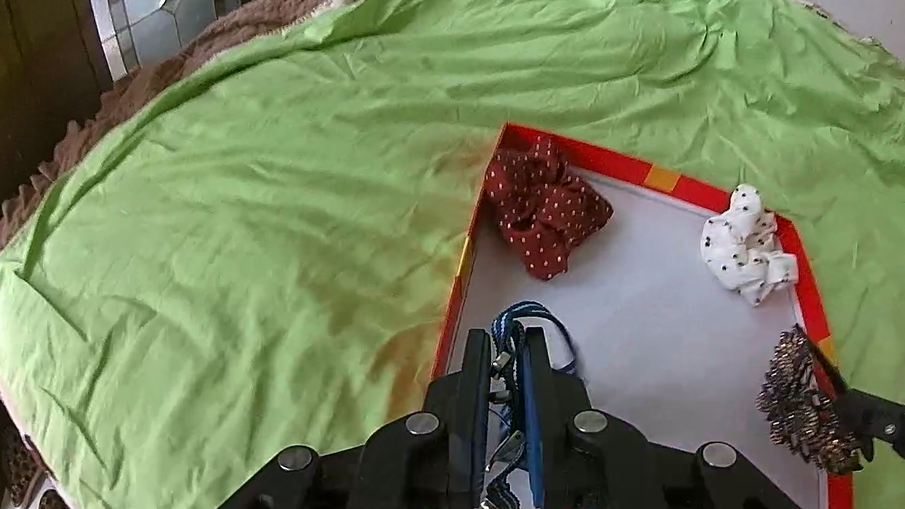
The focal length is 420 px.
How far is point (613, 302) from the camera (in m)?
0.24
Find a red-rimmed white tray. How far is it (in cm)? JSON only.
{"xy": [645, 169], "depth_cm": 29.6}
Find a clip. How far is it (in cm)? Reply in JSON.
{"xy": [798, 402], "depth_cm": 16.7}
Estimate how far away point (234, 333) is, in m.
0.17
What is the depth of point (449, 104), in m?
0.31
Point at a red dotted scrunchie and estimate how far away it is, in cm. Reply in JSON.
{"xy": [542, 204], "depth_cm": 23.6}
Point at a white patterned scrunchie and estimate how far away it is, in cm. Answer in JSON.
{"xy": [747, 244], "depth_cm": 25.4}
